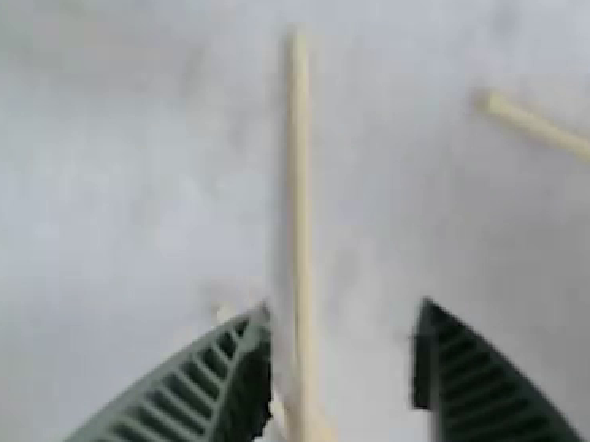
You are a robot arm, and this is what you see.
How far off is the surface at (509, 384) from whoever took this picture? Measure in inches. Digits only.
4
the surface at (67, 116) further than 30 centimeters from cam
no
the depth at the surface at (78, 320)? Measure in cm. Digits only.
19
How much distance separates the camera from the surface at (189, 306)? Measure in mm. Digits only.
186
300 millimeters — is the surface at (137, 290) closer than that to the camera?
yes
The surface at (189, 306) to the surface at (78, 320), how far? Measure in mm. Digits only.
29
